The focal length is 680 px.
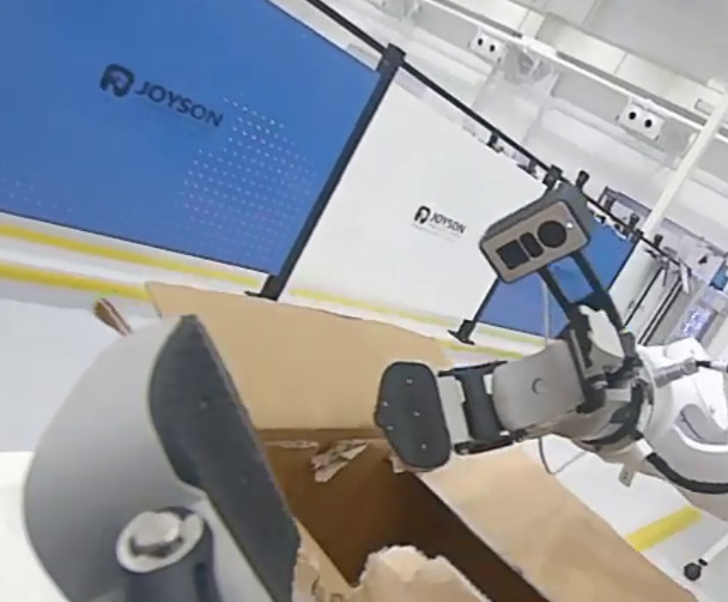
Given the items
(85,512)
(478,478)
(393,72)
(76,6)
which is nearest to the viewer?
(85,512)

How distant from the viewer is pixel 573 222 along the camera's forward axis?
380mm

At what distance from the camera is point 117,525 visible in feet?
0.28

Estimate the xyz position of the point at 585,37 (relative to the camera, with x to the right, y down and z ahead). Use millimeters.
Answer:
(2268, -2782, 6839)

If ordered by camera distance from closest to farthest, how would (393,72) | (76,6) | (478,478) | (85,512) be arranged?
(85,512)
(478,478)
(76,6)
(393,72)

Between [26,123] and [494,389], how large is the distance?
2.11 meters

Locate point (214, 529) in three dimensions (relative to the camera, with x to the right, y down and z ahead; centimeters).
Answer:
(-1.8, 2.7, 8.5)

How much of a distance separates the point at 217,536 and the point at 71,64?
7.535ft

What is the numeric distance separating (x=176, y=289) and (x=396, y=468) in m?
0.20

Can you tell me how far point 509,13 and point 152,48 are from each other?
5723mm

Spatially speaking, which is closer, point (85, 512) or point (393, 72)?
point (85, 512)

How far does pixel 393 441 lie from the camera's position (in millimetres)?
350

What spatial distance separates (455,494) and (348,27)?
2.35 m

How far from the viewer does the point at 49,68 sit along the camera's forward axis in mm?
2101

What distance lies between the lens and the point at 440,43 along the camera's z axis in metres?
7.02

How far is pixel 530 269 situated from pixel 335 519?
0.25 meters

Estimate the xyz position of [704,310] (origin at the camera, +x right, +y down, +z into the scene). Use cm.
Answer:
(294.8, 7.0, 543.6)

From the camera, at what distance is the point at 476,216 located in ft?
11.35

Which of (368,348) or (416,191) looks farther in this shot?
(416,191)

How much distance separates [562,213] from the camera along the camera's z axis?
382 millimetres

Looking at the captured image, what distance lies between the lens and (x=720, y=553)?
274.0 centimetres

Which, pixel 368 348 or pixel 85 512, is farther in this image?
pixel 368 348

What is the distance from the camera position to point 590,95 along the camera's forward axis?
6654 mm
